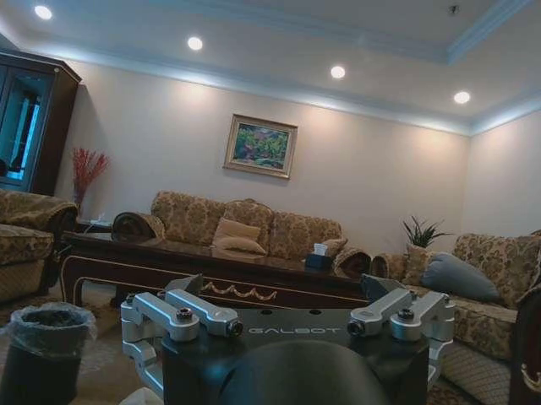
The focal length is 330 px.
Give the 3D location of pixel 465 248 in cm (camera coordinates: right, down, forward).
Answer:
(162.6, 35.4, 268.5)

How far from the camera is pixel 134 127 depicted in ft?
12.546

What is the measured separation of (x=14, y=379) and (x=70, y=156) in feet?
10.707

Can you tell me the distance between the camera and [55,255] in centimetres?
228.8

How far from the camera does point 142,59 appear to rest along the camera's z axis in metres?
3.898

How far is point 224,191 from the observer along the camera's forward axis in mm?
3850

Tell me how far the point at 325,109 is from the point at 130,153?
7.798 feet

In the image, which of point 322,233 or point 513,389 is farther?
point 322,233

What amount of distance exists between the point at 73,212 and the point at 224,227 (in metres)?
1.431

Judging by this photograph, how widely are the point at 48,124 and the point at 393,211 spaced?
393.7 centimetres

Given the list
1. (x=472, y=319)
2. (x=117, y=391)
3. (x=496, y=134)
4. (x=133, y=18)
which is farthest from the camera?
(x=496, y=134)

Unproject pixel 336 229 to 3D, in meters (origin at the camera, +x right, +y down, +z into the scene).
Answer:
(0.768, 0.270, 3.610)

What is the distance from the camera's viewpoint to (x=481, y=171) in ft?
12.772

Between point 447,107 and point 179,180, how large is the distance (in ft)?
10.957

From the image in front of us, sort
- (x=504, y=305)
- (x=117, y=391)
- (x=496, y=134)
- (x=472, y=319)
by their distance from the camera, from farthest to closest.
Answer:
(x=496, y=134), (x=504, y=305), (x=472, y=319), (x=117, y=391)

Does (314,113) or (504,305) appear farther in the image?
(314,113)

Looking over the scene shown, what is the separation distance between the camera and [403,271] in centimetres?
261.4

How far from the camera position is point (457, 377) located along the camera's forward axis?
1710 mm

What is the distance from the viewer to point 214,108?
3.934 meters

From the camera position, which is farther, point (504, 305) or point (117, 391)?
point (504, 305)

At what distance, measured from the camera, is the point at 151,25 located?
10.877 ft

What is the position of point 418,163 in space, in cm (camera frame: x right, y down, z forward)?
(189.7, -52.3, 410.1)

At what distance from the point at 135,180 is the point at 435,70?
3.395 meters
